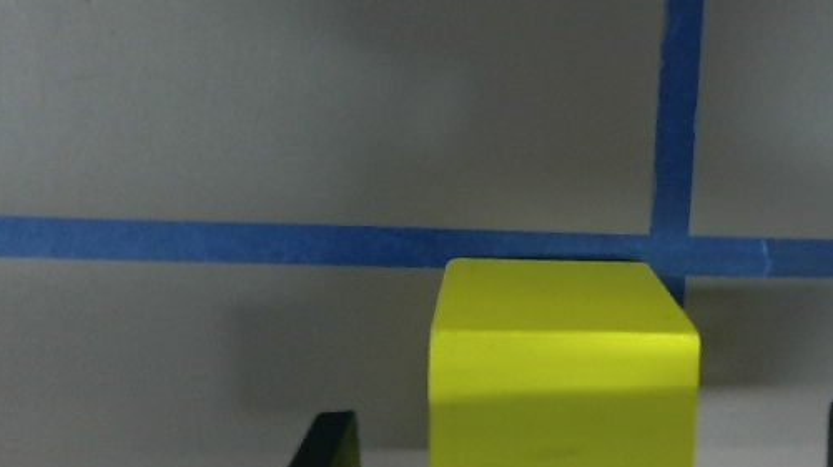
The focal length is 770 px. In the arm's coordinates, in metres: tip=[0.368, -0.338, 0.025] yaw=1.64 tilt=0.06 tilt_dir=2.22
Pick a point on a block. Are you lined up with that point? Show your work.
Block: pixel (566, 363)
Spot straight below the gripper: (588, 425)
Gap right in the picture ≈ -0.006 m
Gap up in the picture ≈ 0.019 m
Picture right, in the arm's axes = (cos(yaw), sin(yaw)) = (cos(1.64), sin(1.64)) = (-0.069, 0.998)
Picture up, in the arm's axes = (-sin(yaw), cos(yaw)) = (-0.998, -0.069)
Move = gap right * picture right + gap up * picture up = -0.006 * (-0.069, 0.998) + 0.019 * (-0.998, -0.069) = (-0.019, -0.007) m
Target = tip + move = (0.368, -0.338) + (-0.019, -0.007) = (0.349, -0.345) m
Distance to move = sqrt((-0.019)^2 + (-0.007)^2) = 0.02025 m
Lined up (within 0.02 m)? 0.02025 >= 0.02, so no
